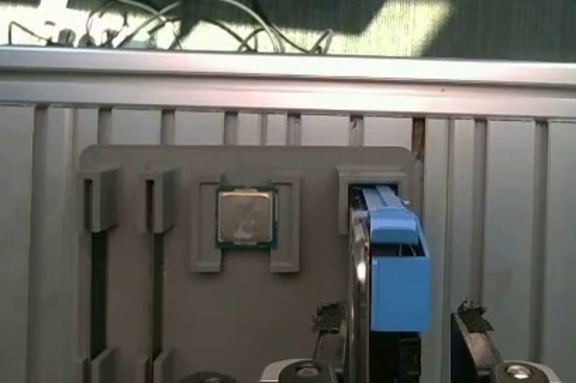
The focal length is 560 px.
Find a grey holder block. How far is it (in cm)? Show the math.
Location: (286, 254)
Edges: (285, 272), (287, 172)
Span in pixels = √((287 - 285)² + (272 - 172)²) = 100 px
True span ≈ 5.9 cm
Distance = focal length × true span / span in pixels = 560 × 5.9 / 100 = 33.0 cm
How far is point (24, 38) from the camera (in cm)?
115.7
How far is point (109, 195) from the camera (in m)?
0.33
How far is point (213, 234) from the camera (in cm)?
33.3
